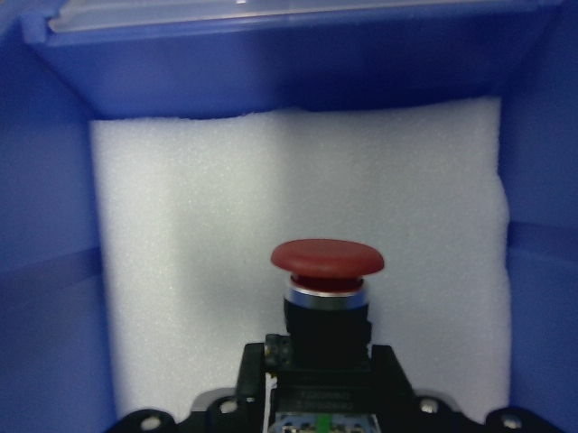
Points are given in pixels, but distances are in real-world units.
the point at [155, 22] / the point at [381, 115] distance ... 9.3 cm
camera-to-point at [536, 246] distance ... 15.7 cm
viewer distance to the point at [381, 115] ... 17.5 cm
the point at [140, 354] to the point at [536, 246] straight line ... 16.7 cm
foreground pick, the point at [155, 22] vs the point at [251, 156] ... the point at [155, 22]
